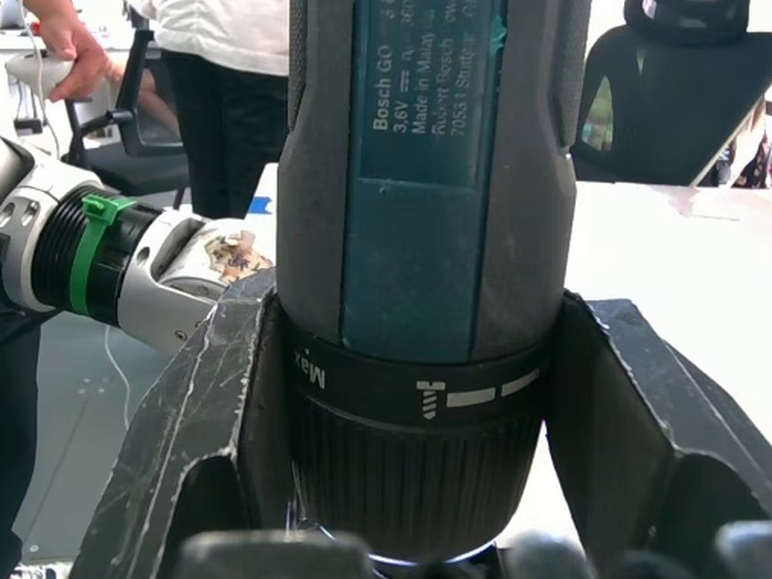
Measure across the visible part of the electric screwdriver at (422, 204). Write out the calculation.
Physical size: about 3.5 cm
Edge pixels: (279, 198), (573, 212)
Size in pixels = sqrt((573 - 279)^2 + (212 - 198)^2) = 294 px
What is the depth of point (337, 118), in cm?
6.6
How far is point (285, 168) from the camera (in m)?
0.072
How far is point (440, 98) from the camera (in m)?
0.063
